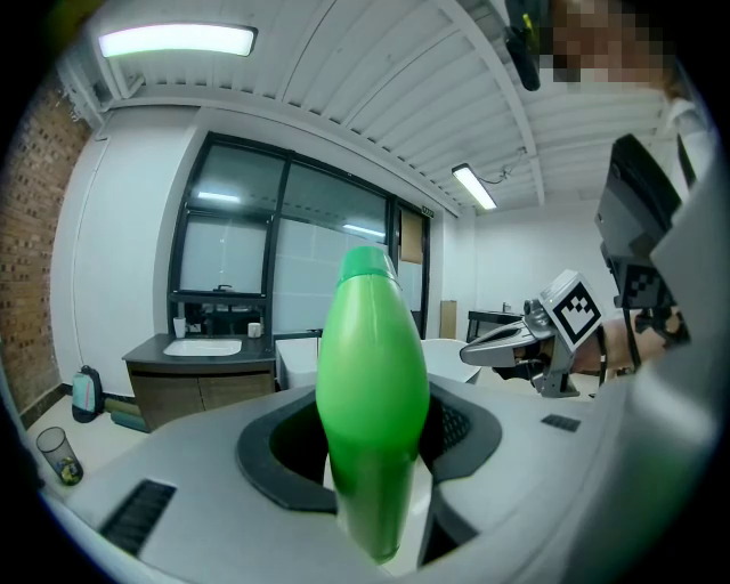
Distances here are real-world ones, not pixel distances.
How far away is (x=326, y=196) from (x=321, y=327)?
153.6cm

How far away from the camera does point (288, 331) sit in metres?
1.69

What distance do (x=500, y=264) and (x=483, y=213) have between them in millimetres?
1034

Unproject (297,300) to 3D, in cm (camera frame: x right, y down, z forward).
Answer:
(-71.4, 10.1, 172.3)

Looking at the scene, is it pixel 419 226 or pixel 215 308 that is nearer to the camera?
pixel 215 308

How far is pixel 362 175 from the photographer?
1.97 m

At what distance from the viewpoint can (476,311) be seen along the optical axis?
8.190ft

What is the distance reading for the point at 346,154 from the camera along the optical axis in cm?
161.1

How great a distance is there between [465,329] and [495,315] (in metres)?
0.75

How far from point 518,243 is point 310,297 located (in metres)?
3.35

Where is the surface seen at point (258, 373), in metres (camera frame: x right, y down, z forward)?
(-0.519, 0.401, 0.711)

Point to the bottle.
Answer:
(371,398)

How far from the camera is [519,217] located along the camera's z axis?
2286mm

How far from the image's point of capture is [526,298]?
223.4cm

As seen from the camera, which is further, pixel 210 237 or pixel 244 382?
pixel 210 237

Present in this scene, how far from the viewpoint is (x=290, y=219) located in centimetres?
163.2

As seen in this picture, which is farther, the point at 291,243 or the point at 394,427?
the point at 291,243

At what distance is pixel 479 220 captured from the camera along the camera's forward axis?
284.3 centimetres
